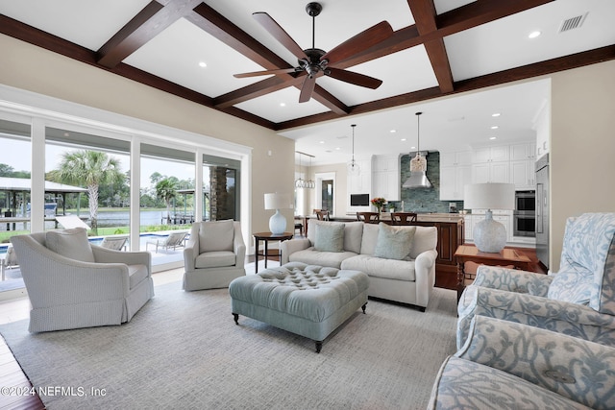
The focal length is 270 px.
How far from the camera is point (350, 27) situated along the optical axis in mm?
2701

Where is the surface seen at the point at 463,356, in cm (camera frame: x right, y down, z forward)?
(63, 61, 108)

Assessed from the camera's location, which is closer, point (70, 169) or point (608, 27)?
point (608, 27)

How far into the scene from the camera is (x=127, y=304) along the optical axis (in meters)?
2.42

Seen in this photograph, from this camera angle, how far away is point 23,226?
3057 mm

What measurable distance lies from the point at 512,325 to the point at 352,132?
5425 mm

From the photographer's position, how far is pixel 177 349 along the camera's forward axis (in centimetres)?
203

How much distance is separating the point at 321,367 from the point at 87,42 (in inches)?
164

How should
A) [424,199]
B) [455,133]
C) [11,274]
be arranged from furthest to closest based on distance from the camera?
[424,199]
[455,133]
[11,274]

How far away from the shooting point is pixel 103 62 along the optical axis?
325 cm

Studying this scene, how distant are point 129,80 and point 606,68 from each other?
595cm

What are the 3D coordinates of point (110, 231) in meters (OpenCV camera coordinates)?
(-2.82, 0.39, 3.82)

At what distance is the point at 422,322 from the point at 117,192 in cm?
428

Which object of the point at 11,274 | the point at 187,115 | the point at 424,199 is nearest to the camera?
the point at 11,274

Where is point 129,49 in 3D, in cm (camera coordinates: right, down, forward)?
(-198, -173, 296)

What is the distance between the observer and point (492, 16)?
2314 millimetres

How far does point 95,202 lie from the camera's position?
3.68m

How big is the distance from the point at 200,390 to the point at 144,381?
0.38 metres

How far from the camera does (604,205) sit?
3176mm

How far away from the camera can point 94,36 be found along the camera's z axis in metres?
2.96

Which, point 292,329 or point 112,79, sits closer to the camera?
point 292,329

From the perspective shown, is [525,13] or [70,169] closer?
[525,13]

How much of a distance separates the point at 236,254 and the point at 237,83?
2.57m
